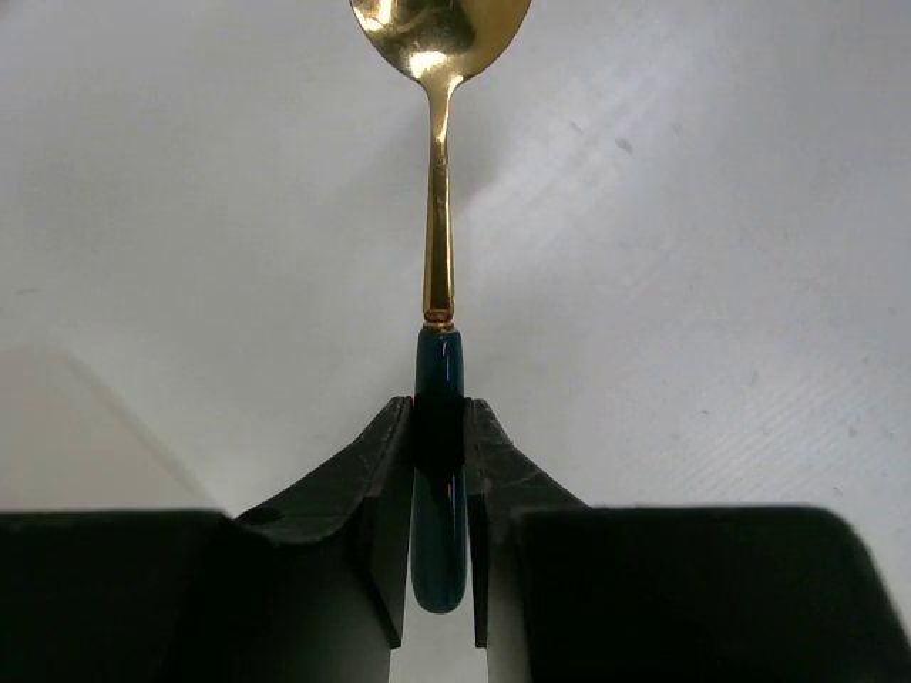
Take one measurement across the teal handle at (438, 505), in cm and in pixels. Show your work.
Actual span ≈ 7.0 cm
Endpoints: (438, 332), (438, 612)
Span in the image = 612 - 332 = 280 px
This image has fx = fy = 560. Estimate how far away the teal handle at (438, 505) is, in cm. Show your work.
Depth = focal length * actual span / span in the image = 560 * 7.0 / 280 = 14.0 cm
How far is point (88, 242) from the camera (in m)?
0.23
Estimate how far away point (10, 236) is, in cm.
23.1
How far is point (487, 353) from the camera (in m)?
0.23
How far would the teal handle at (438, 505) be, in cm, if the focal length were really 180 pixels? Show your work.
Depth = focal length * actual span / span in the image = 180 * 7.0 / 280 = 4.5 cm
